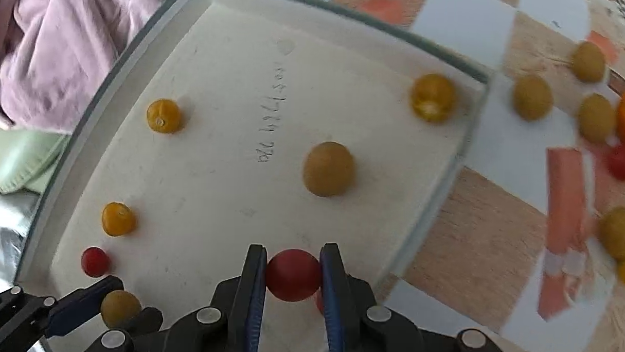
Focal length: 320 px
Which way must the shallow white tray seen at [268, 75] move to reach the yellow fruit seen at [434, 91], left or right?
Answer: right
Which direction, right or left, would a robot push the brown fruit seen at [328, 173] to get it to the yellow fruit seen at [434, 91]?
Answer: right
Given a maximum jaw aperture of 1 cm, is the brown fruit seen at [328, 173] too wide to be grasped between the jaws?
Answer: yes
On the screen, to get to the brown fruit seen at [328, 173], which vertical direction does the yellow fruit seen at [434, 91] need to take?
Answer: down
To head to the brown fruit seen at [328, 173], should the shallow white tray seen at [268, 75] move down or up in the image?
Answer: down
